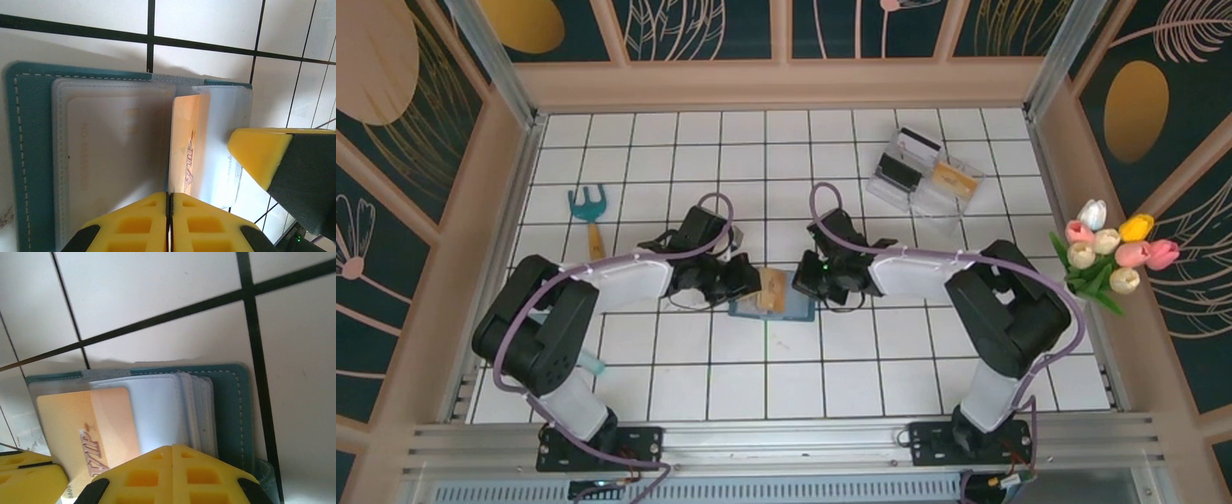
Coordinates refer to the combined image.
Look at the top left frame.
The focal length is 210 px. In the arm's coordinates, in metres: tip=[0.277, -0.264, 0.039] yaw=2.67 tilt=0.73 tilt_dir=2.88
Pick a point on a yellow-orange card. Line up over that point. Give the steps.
Yellow-orange card: pixel (186, 136)
Spot straight below the gripper: (143, 183)
Error right in the picture: about 0.019 m
Error up in the picture: about 0.025 m
Picture right, in the arm's axes = (cos(yaw), sin(yaw)) = (cos(2.67), sin(2.67)) = (-0.891, 0.454)
Picture up, in the arm's axes = (-sin(yaw), cos(yaw)) = (-0.454, -0.891)
Move = error right * picture right + error up * picture up = 0.019 * (-0.891, 0.454) + 0.025 * (-0.454, -0.891) = (-0.028, -0.014) m
New position = tip + move = (0.277, -0.264) + (-0.028, -0.014) = (0.249, -0.278) m
Length of the move = sqrt((-0.028)^2 + (-0.014)^2) = 0.031 m
Lined up to begin with (within 0.02 m)? 0.031 >= 0.02, so no
